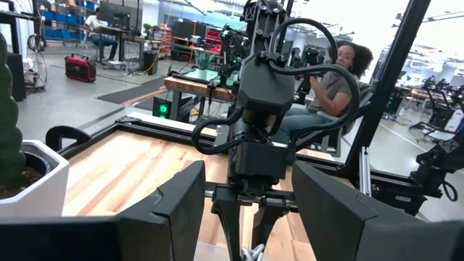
Query: What is the remaining forward travel for the fingers to reach the white pot located at [39, 201]? Tell me briefly.
Result: Approximately 4.4 inches.
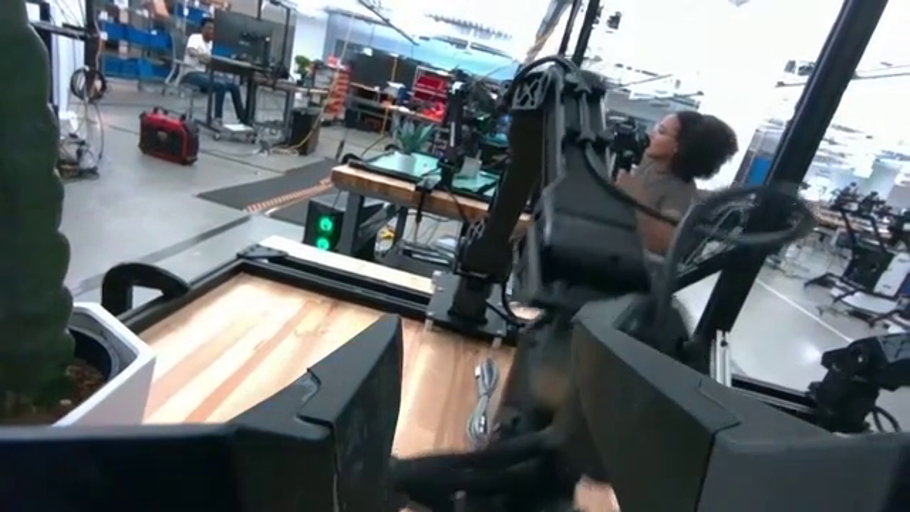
Query: What is the remaining forward travel for the fingers to reach the white pot located at [115, 406]? Tell me briefly.
Result: Approximately 4.7 inches.
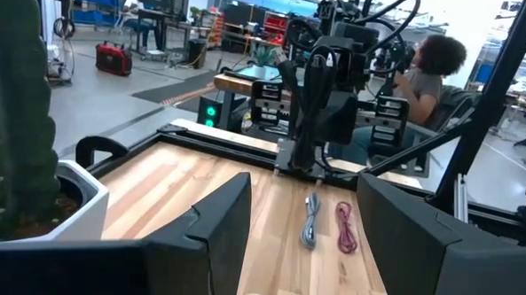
Query: What is the remaining forward travel for the fingers to reach the white pot located at [82, 227]? Tell me briefly.
Result: Approximately 4.8 inches.
